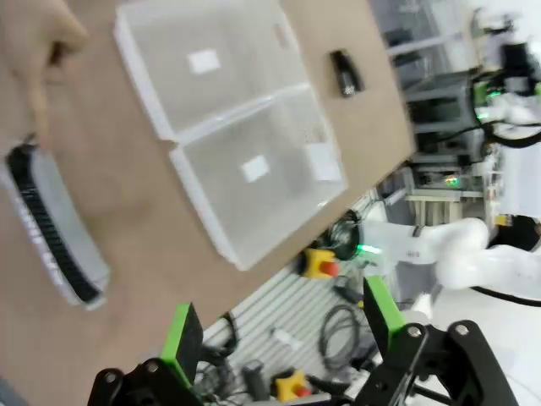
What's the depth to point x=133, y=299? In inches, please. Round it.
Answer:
17
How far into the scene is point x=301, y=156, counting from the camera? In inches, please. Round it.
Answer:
24
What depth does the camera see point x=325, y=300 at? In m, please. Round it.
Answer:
0.89
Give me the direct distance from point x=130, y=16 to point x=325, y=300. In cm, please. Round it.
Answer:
85
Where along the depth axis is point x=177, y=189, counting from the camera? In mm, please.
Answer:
463
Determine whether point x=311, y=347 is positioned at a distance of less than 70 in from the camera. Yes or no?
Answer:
yes
